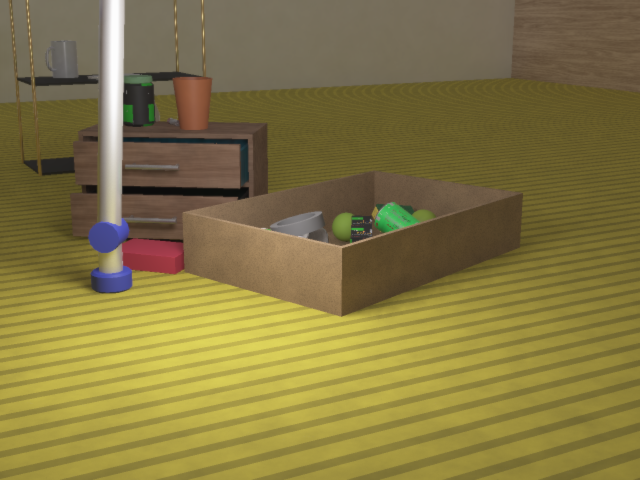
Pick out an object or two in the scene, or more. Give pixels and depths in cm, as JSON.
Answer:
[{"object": "jar", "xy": [138, 101], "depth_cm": 215.8}, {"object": "box", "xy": [153, 256], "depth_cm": 181.2}]

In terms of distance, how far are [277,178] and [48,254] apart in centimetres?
95.8

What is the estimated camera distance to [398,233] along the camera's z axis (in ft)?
5.421

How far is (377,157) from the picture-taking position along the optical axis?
3136 millimetres

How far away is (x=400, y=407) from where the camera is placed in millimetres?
1220

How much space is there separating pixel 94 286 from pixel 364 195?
2.459ft

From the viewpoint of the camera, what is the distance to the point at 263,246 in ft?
5.446

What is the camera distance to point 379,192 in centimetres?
221.9

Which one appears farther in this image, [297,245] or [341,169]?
[341,169]

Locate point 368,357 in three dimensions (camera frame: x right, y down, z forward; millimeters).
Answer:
(72, 176, 1390)

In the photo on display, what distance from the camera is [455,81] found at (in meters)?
6.005

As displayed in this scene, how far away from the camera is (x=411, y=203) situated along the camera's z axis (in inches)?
85.15

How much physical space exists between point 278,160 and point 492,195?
1189mm

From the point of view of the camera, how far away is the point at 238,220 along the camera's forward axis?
6.226 feet

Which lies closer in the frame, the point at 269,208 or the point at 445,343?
the point at 445,343

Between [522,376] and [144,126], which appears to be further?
[144,126]

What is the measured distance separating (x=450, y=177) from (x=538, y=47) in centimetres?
354.1

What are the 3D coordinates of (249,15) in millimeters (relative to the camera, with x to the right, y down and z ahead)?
(-400, -1275, 5285)
